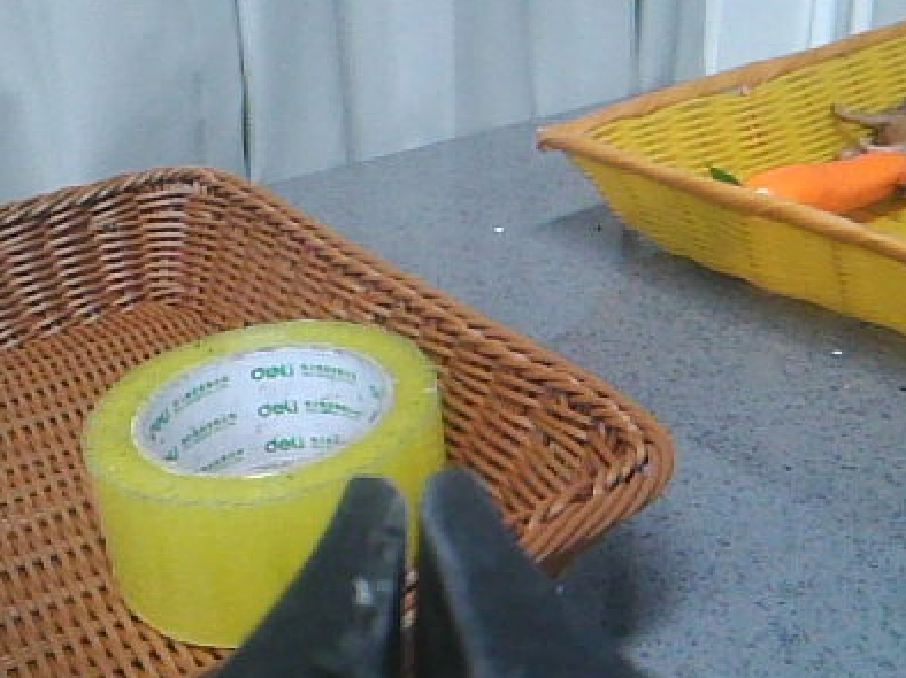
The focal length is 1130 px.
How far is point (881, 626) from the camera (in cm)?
34.3
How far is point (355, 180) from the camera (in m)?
0.73
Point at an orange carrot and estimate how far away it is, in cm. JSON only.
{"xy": [842, 185], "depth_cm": 57.3}
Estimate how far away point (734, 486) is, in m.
0.41
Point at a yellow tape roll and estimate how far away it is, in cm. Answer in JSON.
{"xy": [224, 449], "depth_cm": 38.9}
